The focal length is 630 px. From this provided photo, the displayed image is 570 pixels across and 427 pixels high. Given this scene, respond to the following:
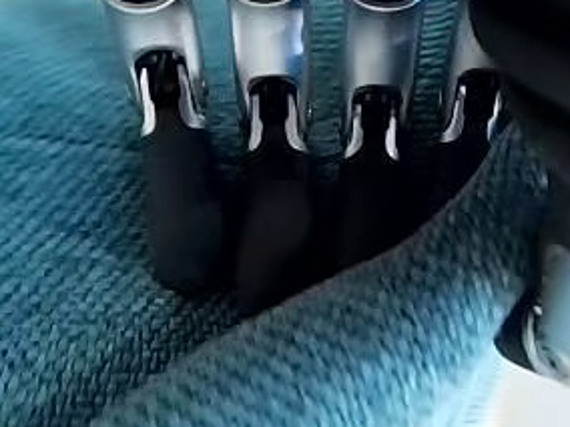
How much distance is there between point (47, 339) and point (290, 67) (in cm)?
6.3

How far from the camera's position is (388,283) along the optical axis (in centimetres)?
8.4

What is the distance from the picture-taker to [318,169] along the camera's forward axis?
121mm

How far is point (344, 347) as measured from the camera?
3.19 inches

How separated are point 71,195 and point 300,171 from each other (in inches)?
1.77

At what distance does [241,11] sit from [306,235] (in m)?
0.041

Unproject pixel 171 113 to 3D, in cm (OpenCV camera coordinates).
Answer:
(-2.0, -1.8, 11.8)

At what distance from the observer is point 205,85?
0.406ft

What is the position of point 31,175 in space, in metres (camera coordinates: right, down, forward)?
(-0.049, -0.007, 0.130)

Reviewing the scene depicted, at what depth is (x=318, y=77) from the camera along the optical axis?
0.133 m

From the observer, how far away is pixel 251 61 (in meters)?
0.117

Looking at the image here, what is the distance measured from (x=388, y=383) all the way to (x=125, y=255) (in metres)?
0.062

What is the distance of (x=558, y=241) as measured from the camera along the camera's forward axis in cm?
7.7

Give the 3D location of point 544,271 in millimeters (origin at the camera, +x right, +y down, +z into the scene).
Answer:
(35, 8, 82)

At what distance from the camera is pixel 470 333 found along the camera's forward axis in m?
0.082

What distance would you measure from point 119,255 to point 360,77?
0.056 meters

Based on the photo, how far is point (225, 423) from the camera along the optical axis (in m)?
0.079

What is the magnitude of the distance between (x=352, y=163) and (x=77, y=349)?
58 millimetres
